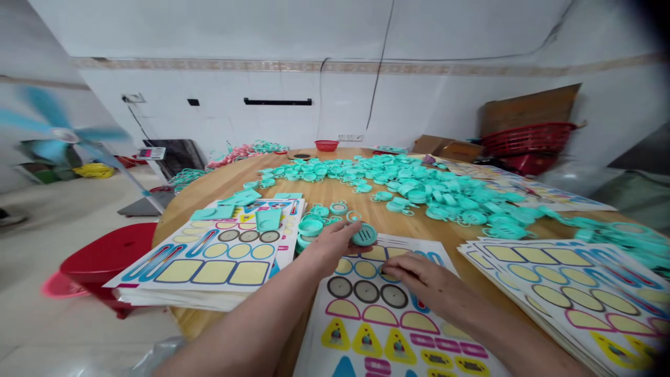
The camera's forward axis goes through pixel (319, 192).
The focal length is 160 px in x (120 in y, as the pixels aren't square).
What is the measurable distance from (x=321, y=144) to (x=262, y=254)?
3.229 ft

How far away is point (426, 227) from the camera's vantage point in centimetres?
38.5

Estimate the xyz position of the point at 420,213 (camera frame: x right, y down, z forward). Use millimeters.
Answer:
(266, 74, 433)

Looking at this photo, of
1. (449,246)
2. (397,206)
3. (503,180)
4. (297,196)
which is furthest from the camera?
(503,180)

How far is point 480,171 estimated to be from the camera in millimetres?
769

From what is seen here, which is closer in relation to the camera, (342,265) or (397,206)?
(342,265)

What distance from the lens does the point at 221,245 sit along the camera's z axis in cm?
28.8

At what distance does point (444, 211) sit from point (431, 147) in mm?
1221

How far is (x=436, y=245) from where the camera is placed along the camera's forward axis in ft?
1.085

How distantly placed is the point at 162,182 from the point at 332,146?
2.020m

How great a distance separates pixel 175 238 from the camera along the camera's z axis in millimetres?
304

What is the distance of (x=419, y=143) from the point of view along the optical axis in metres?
1.566

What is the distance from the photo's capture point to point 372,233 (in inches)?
10.76

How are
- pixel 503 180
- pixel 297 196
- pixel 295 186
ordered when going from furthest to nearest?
pixel 503 180 → pixel 295 186 → pixel 297 196

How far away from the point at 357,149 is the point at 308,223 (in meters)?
0.998

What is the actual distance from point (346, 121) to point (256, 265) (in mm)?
1624

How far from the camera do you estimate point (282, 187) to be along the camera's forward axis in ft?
1.868

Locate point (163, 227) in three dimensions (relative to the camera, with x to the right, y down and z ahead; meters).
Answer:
(-0.355, 0.103, 0.371)

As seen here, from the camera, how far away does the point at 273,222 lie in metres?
0.345

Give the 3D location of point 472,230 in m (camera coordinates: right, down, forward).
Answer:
(0.350, 0.114, 0.375)

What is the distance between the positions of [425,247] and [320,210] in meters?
0.230

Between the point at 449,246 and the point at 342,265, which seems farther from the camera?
the point at 449,246

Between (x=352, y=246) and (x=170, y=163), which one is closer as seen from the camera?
(x=352, y=246)
